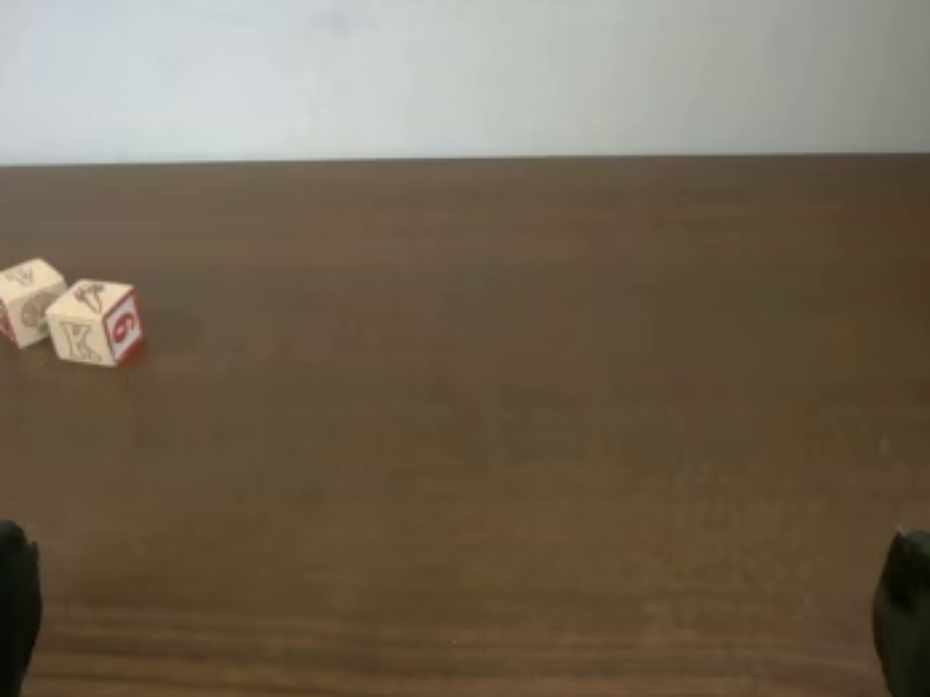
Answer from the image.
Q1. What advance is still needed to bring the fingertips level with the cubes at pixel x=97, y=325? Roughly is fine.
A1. 28 centimeters in the pointing direction.

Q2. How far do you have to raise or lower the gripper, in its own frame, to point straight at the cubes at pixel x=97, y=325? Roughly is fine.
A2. Move the gripper 13 centimeters down.

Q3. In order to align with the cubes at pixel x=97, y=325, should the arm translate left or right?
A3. Left, judging by the image.

